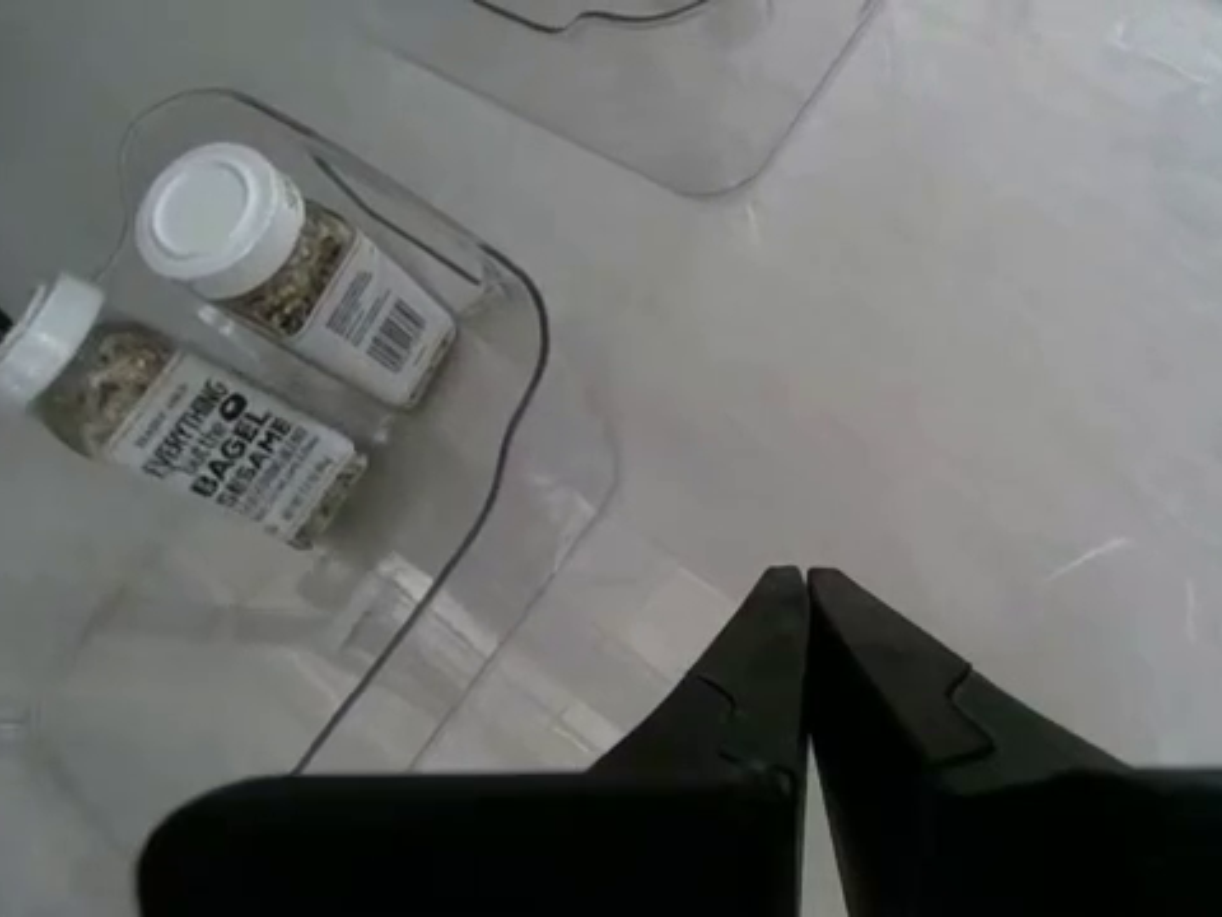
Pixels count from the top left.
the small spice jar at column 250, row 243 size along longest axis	11cm.
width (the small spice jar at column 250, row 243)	4cm.
